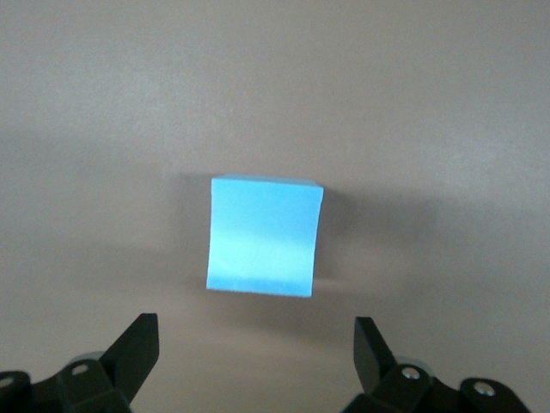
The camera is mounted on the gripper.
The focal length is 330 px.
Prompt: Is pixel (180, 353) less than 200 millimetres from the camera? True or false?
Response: False

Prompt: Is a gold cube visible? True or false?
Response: False

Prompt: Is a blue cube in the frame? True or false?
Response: True

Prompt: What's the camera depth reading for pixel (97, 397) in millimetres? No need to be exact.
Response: 86 millimetres

